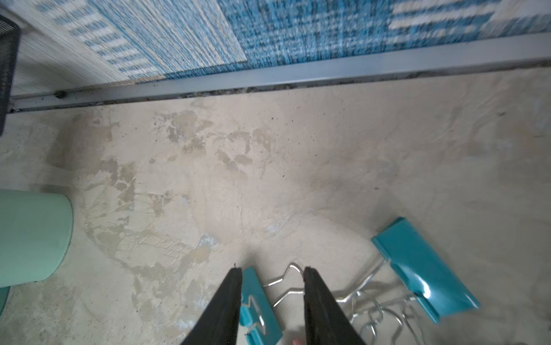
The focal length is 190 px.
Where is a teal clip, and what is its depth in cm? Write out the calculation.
Location: (444, 297)
Edges: (407, 287), (441, 260)
Apparent size = √((441 − 407)² + (287 − 260)²) = 43 px
True size ≈ 2.5 cm
Distance from the camera = focal length × true size ÷ apparent size = 190 × 2.5 ÷ 43 = 11.0 cm
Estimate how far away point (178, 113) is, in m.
0.230
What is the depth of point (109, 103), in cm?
30.2
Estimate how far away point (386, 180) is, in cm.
14.4
